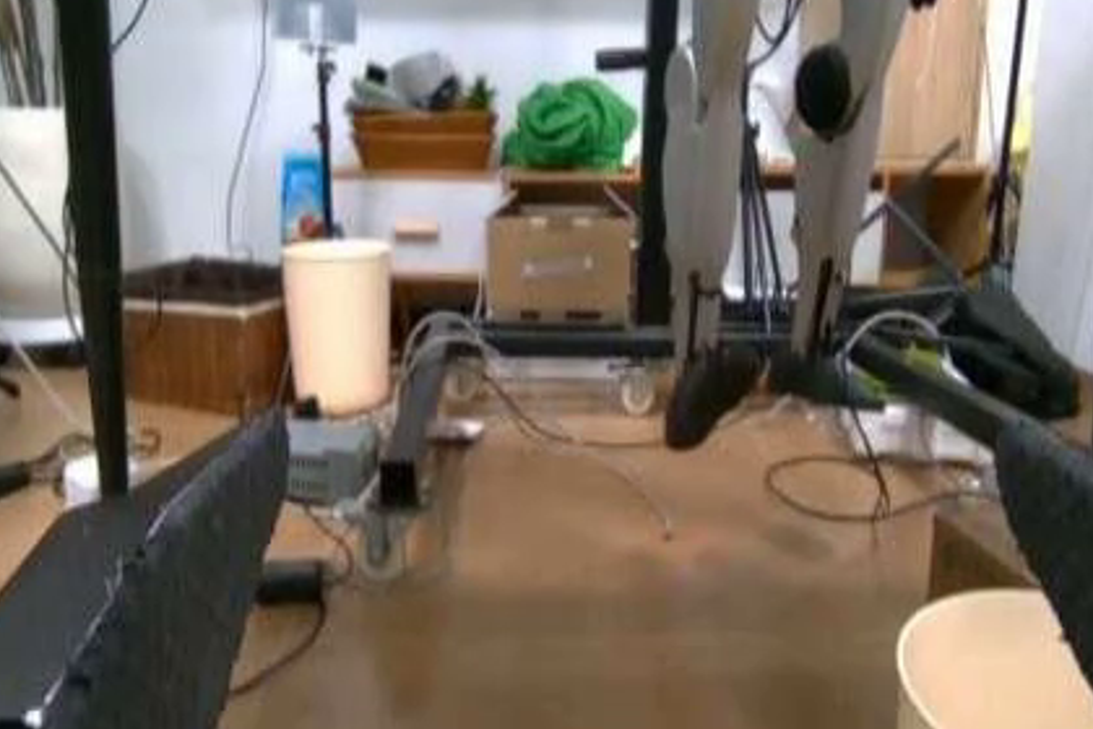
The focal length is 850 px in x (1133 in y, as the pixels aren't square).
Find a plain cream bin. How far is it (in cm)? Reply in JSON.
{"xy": [334, 277], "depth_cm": 178.0}
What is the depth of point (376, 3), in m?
2.457
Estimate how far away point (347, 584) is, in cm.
120.4
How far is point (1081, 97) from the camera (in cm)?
196.2
